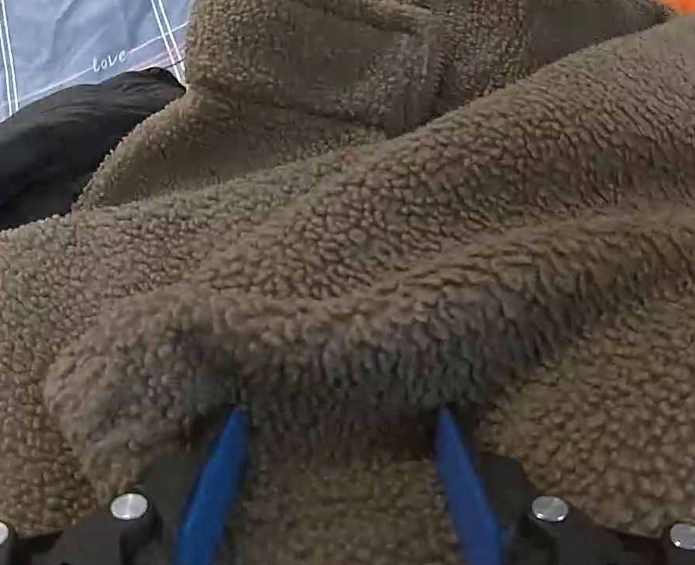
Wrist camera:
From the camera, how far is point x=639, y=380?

About 10.2cm

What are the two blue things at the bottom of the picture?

They are the fingertips of the gripper.

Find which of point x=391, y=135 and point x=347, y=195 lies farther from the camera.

Point x=391, y=135

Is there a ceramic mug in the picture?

No, there isn't.

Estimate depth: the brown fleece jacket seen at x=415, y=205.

About 14.1cm

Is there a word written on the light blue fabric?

Yes, the light blue fabric has a word on it.

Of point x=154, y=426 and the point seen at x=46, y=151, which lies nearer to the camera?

Point x=154, y=426

